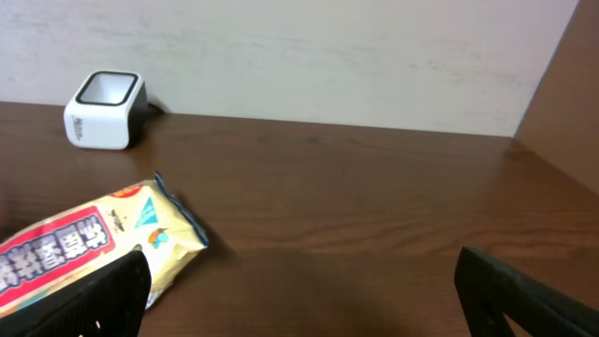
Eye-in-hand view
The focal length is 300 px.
Estimate how far the yellow snack bag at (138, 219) sits to the left or right of the gripper tips. Report lengths in inches. Answer in JSON. Use signs: + is left.
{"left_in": 5.5}
Looking down the gripper's axis, how far ahead of the tips is the yellow snack bag? Report lengths in inches. Answer in JSON.
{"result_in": 5.9}
